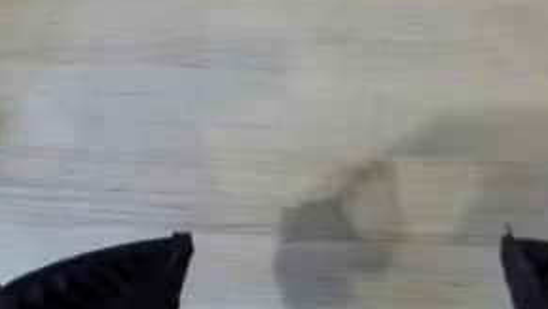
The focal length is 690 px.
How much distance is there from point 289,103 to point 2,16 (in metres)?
0.169

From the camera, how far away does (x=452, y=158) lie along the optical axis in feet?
1.192

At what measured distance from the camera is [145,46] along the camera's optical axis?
39.4cm

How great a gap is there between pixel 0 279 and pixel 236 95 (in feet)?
0.555

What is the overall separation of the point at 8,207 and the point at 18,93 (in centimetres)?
6.4

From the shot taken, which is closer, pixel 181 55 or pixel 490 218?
pixel 490 218

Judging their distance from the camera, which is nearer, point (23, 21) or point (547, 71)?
point (547, 71)

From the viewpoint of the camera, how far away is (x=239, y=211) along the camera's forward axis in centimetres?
38.1

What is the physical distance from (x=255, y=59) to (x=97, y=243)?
13.3 centimetres

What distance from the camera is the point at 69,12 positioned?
402 millimetres

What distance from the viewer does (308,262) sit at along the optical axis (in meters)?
0.373

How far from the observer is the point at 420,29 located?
1.212 feet

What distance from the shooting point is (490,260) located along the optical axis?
357 mm

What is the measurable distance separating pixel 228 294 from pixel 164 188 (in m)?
0.068

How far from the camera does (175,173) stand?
38.7 cm

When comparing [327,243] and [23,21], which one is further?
[23,21]

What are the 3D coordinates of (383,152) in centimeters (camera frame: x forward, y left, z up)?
(36.9, -5.9, 0.1)

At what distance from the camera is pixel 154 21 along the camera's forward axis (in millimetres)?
393

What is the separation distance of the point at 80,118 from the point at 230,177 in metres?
0.090

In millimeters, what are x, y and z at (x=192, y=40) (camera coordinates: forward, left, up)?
(390, 44, 62)

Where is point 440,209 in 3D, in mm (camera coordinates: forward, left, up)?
(363, -89, -29)
